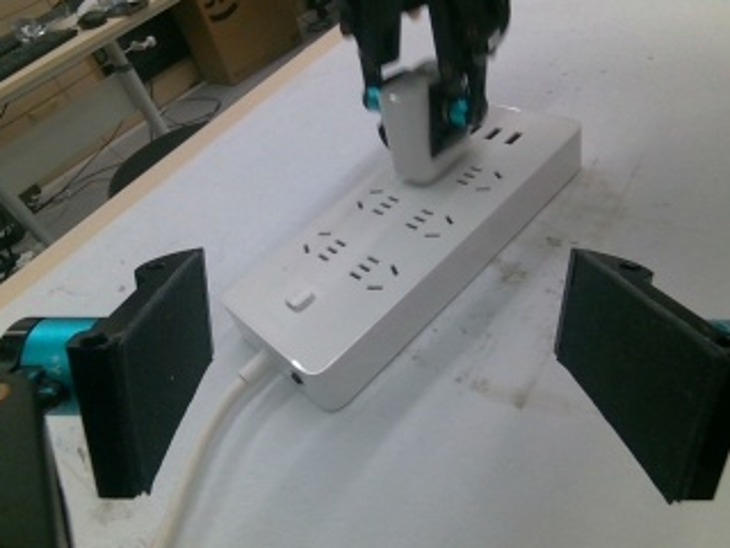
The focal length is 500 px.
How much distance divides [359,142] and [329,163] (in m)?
0.032

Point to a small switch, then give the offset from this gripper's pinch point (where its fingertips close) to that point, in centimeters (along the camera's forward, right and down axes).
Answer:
[299, 300], offset (12.6, -3.6, 0.5)

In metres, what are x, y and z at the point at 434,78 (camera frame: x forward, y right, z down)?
(0.251, 0.035, -0.098)

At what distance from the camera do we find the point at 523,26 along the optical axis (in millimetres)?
474

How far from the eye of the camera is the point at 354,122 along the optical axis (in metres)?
0.425

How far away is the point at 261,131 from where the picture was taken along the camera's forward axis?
0.463 metres

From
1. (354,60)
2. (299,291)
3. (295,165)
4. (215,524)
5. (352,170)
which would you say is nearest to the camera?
(215,524)

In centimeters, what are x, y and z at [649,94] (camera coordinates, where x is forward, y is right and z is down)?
(34.3, 19.2, -12.1)

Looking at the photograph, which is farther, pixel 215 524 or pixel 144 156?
pixel 144 156

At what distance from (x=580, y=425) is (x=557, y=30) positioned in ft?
1.263

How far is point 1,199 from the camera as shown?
1454 millimetres

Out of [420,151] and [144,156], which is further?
[144,156]

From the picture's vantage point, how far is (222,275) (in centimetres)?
32.1

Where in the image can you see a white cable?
[199, 453]

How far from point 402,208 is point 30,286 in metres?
0.305

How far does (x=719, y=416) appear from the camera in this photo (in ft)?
0.225

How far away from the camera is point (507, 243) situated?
0.276 m

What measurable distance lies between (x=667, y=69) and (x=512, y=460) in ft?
1.029

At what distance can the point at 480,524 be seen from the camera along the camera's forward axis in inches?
7.09

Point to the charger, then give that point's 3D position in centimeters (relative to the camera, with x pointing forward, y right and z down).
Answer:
(414,131), at (26.1, 2.5, -7.5)
